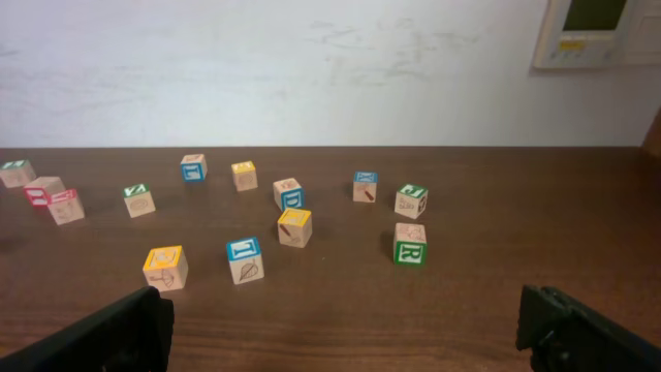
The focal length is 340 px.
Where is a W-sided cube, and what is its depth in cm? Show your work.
Location: (244, 253)
Endpoints: (241, 240), (249, 281)
Apparent span = sqrt((249 - 241)^2 + (281 - 240)^2) = 42 px
Real span ≈ 4.0 cm
Depth = focal length * real span / apparent span = 340 * 4.0 / 42 = 32.4 cm
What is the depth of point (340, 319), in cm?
29.0
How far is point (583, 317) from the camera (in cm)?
7.0
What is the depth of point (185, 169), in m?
0.50
